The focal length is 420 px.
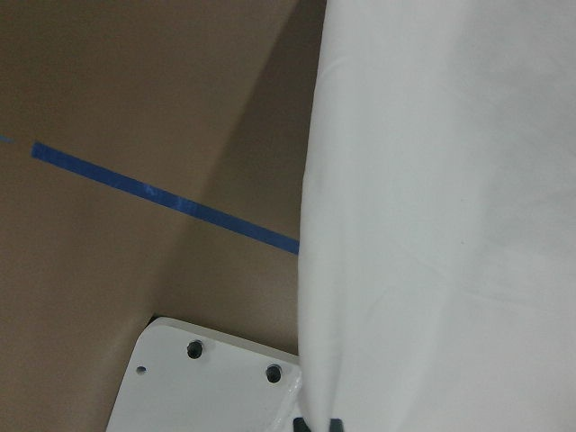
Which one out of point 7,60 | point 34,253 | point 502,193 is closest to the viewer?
point 7,60

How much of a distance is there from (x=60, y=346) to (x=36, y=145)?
0.467 feet

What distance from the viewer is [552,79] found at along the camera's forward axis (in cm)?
29.7

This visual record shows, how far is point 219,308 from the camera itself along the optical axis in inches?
12.04

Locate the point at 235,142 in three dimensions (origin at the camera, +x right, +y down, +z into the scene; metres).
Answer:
(-0.036, -0.051, 0.281)

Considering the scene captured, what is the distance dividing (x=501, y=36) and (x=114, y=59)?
0.259 meters

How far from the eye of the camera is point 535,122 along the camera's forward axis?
0.992 feet

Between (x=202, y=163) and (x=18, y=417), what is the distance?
0.235 metres

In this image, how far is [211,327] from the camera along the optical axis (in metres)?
0.308

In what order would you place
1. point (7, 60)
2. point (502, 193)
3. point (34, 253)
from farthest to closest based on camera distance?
point (502, 193) > point (34, 253) > point (7, 60)

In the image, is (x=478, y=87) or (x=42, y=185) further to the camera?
(x=478, y=87)

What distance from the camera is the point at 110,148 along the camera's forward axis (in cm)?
27.3

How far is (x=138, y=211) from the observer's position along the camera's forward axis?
28.5 cm

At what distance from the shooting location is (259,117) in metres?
0.278

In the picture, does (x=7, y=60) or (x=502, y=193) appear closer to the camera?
(x=7, y=60)

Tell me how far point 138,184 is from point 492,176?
0.252 metres

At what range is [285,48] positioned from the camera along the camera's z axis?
0.884ft

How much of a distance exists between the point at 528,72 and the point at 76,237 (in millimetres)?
337

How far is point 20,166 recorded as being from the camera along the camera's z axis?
27.0 centimetres

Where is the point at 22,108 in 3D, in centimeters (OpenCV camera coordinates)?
(-16.7, -6.9, 26.2)

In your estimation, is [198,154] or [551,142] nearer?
[198,154]

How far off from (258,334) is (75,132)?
188 millimetres

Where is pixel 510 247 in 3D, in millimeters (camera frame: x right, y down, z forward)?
(166, 21, 312)
